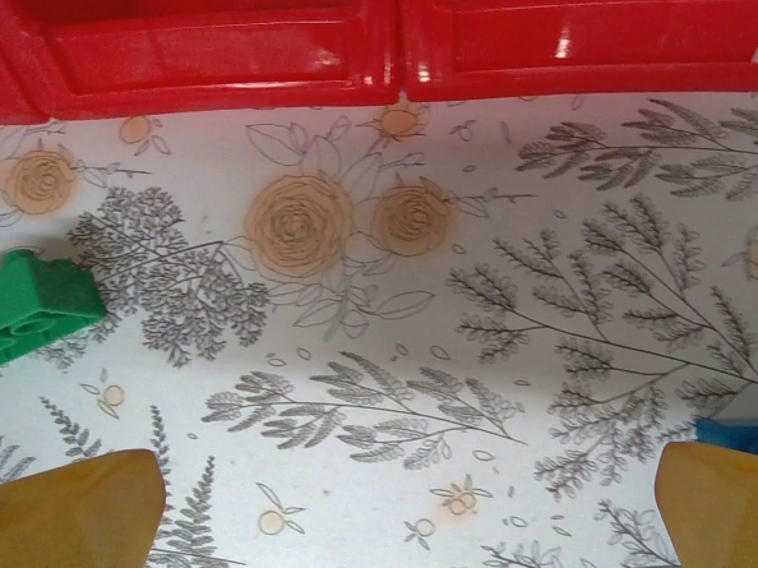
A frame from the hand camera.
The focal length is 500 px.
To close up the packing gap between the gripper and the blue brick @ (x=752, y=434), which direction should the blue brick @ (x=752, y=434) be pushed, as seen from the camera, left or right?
Left
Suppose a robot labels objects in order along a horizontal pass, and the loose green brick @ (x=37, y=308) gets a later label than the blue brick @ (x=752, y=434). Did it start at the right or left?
Right
